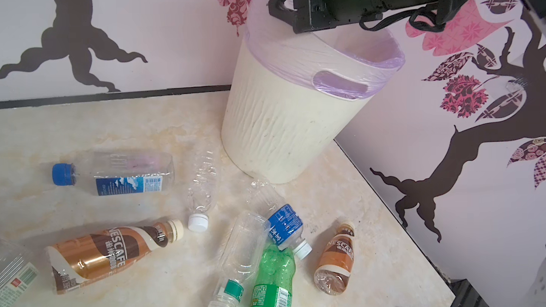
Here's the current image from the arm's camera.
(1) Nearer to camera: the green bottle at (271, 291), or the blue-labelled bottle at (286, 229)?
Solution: The green bottle.
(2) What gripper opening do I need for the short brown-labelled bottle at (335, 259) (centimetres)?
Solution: 5.8cm.
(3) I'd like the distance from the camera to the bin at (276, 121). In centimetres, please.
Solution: 42.7cm.
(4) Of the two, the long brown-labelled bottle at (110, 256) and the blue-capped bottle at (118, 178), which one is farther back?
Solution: The blue-capped bottle.
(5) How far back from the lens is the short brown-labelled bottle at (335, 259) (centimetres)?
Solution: 45.1cm.
